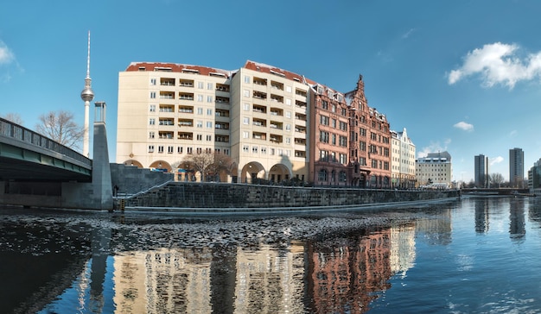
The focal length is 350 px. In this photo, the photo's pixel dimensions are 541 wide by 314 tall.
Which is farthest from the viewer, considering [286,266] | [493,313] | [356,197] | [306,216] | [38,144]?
[356,197]

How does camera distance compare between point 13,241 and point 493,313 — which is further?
point 13,241

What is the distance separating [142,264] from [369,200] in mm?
63435

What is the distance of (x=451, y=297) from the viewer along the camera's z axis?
36.0 feet

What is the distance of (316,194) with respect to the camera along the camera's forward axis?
60656 mm

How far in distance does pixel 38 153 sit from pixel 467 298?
3262cm

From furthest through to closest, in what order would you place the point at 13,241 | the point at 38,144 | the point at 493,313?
the point at 38,144 → the point at 13,241 → the point at 493,313

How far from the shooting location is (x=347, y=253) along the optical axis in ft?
59.4

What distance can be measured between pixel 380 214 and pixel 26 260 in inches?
1763

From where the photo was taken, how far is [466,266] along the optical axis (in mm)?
15547

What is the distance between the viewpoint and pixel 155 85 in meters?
79.9

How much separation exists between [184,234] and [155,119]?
60.2 meters

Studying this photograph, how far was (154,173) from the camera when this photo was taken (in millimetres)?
46375

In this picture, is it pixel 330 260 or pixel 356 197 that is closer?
pixel 330 260

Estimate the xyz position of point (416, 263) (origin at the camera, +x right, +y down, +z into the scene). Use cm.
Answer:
(667, 489, 1598)

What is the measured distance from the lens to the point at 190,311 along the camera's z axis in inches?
349

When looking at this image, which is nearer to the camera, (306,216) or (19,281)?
(19,281)

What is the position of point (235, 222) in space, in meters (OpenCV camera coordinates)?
(-3.42, 6.47, 34.16)

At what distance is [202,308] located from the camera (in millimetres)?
9148

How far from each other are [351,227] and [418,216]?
18963 mm

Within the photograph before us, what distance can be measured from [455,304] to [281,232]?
17.1 m

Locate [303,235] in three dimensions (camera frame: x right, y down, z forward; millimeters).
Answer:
(2411, 5667, 25297)

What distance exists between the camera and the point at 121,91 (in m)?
79.9
